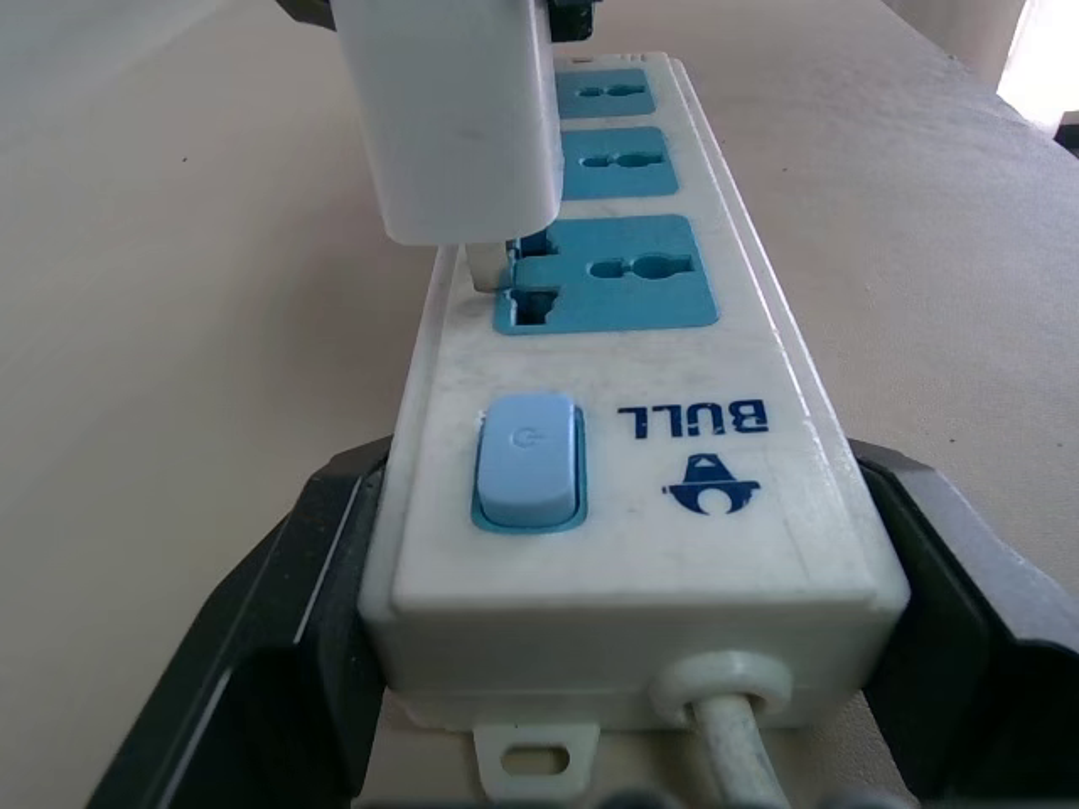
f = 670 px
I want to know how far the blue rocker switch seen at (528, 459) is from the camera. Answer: 7.4 cm
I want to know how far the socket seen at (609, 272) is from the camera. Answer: 11.0 cm
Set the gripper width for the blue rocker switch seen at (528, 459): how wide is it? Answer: 1.1 cm
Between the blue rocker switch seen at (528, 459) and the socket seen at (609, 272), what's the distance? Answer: 4.8 cm
